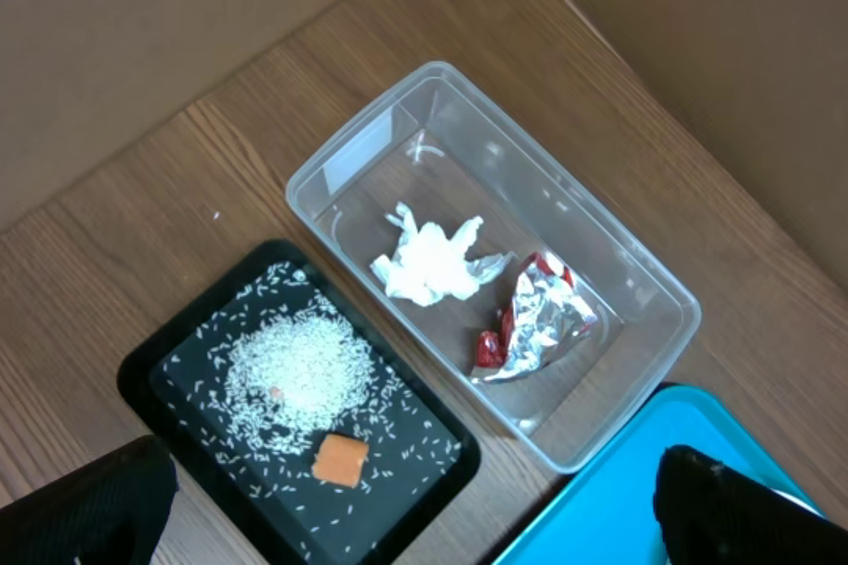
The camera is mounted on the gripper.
tcp to the black tray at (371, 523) along the approach axis, how far
Roughly is fine. Use a full sentence. The forward distance from the fingertips along the tool axis to the black tray is 237 mm.
how to center the jaws on the black tray? left or right, up or down, how much
Roughly is fine. Use a full sentence. To line the gripper up with the black tray, it should move 39 mm left and 313 mm down.
